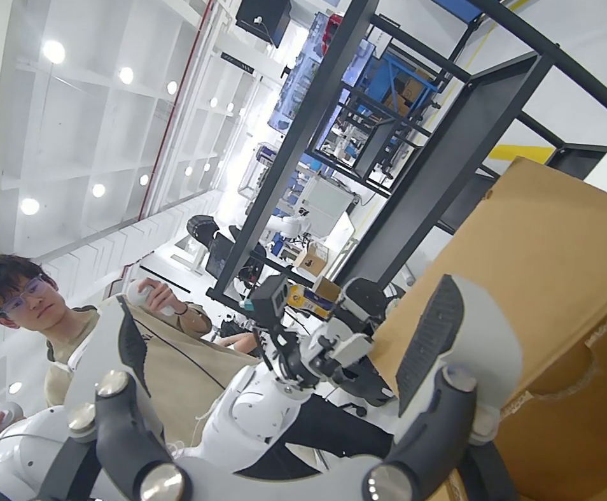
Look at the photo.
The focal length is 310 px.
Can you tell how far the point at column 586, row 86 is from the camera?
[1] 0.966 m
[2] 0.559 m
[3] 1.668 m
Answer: [2]
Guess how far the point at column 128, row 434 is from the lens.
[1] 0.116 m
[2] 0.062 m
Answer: [2]
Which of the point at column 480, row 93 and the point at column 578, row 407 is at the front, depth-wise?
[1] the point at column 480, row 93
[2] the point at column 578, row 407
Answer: [2]
